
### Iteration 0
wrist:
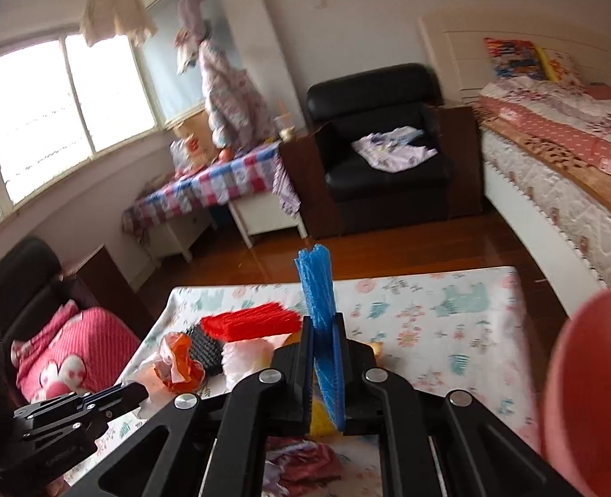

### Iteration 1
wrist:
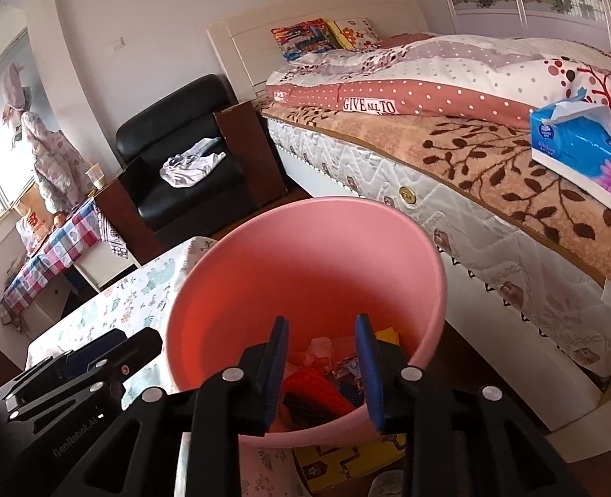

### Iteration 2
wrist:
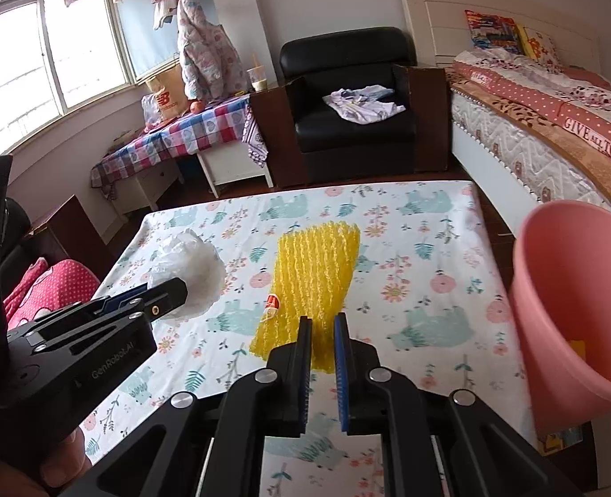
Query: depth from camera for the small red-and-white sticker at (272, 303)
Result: roughly 0.15 m
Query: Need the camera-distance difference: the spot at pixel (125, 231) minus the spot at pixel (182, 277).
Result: roughly 1.50 m
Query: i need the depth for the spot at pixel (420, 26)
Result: roughly 1.16 m
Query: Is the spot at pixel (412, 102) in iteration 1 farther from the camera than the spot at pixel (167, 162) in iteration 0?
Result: no
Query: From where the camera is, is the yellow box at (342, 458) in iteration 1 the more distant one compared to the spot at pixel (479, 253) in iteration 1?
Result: no
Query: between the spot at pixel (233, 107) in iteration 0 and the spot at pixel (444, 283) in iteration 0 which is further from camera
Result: the spot at pixel (233, 107) in iteration 0
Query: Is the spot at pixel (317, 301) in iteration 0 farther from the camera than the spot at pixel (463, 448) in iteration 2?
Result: yes
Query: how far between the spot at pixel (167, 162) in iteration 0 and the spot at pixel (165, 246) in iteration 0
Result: roughly 0.80 m
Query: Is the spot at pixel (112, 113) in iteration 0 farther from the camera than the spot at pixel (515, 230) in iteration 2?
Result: yes
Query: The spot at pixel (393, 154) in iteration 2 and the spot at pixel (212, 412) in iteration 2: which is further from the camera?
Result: the spot at pixel (393, 154) in iteration 2
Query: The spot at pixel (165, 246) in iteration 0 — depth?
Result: roughly 1.79 m
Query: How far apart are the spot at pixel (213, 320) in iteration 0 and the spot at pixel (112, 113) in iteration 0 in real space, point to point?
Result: roughly 2.39 m
